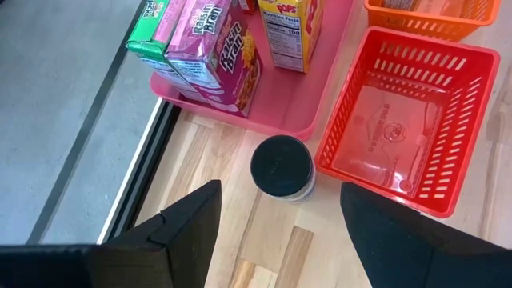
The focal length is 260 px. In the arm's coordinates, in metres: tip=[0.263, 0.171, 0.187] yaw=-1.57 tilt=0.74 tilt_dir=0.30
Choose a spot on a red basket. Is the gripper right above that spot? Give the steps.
Red basket: at (397, 145)
Going straight down, the gripper lands at: (313, 221)
Gap right in the picture ≈ 0.092 m
Gap up in the picture ≈ 0.075 m
Picture right, in the arm's axes = (cos(yaw), sin(yaw)) = (cos(-1.57), sin(-1.57)) = (0.001, -1.000)
Picture up, in the arm's axes = (-sin(yaw), cos(yaw)) = (1.000, 0.001)
Move = gap right × picture right + gap up × picture up = 0.092 × (0.001, -1.000) + 0.075 × (1.000, 0.001) = (0.075, -0.092) m
Target = tip + move = (0.263, 0.171) + (0.075, -0.092) = (0.338, 0.079) m
Distance to move = √(0.075² + (-0.092)²) = 0.119 m
Lined up (within 0.02 m)? 0.119 ≥ 0.02, so no
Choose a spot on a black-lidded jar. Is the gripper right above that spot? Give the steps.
Black-lidded jar: at (283, 173)
Going straight down, the gripper lands at: (313, 221)
Gap right in the picture ≈ -0.011 m
Gap up in the picture ≈ 0.025 m
Picture right, in the arm's axes = (cos(yaw), sin(yaw)) = (cos(-1.57), sin(-1.57)) = (0.001, -1.000)
Picture up, in the arm's axes = (-sin(yaw), cos(yaw)) = (1.000, 0.001)
Move = gap right × picture right + gap up × picture up = -0.011 × (0.001, -1.000) + 0.025 × (1.000, 0.001) = (0.025, 0.011) m
Target = tip + move = (0.263, 0.171) + (0.025, 0.011) = (0.288, 0.182) m
Distance to move = √(0.025² + 0.011²) = 0.027 m
Lined up (within 0.02 m)? 0.027 ≥ 0.02, so no
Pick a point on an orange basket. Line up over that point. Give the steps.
Orange basket: at (449, 23)
Going straight down, the gripper lands at: (313, 221)
Gap right in the picture ≈ 0.140 m
Gap up in the picture ≈ 0.169 m
Picture right, in the arm's axes = (cos(yaw), sin(yaw)) = (cos(-1.57), sin(-1.57)) = (0.001, -1.000)
Picture up, in the arm's axes = (-sin(yaw), cos(yaw)) = (1.000, 0.001)
Move = gap right × picture right + gap up × picture up = 0.140 × (0.001, -1.000) + 0.169 × (1.000, 0.001) = (0.169, -0.140) m
Target = tip + move = (0.263, 0.171) + (0.169, -0.140) = (0.432, 0.031) m
Distance to move = √(0.169² + (-0.140)²) = 0.219 m
Lined up before the move (within 0.02 m)? 0.219 ≥ 0.02, so no
